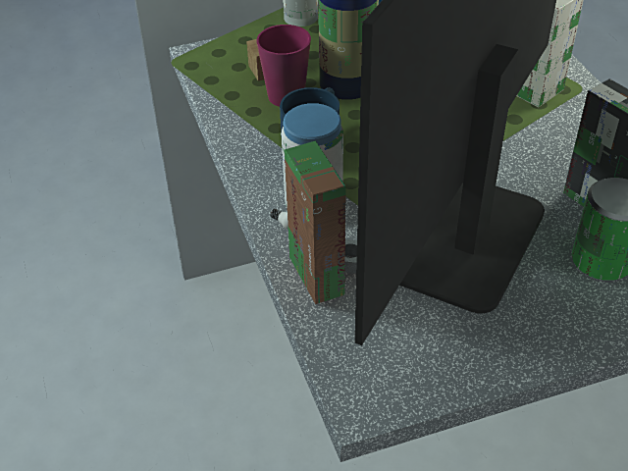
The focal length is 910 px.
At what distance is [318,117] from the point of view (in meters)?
1.139

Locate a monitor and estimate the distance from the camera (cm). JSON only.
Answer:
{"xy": [440, 146], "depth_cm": 93.2}

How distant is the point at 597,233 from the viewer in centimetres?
107.9

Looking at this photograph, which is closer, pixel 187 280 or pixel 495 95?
pixel 495 95

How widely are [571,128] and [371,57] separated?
74.9cm

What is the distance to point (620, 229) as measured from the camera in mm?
1060

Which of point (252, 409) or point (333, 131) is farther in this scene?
point (252, 409)

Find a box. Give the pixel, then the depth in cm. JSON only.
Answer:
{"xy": [316, 221], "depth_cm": 100.8}

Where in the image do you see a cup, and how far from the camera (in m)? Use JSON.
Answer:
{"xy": [284, 66], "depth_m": 1.324}

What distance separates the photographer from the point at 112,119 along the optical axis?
2802mm

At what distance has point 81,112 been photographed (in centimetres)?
283.0

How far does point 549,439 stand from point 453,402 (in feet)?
3.485

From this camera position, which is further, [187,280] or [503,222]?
[187,280]

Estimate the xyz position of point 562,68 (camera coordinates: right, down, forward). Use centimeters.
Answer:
(36.9, -24.9, 136.3)

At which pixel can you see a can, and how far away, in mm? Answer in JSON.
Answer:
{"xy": [611, 228], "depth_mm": 1062}

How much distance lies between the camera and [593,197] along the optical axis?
1.072 metres

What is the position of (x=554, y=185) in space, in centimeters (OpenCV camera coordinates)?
(32.8, -6.8, 125.1)

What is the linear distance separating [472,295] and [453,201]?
0.167 meters

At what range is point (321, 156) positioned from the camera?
40.34 inches

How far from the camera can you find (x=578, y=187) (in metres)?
1.211

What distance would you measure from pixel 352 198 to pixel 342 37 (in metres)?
0.252
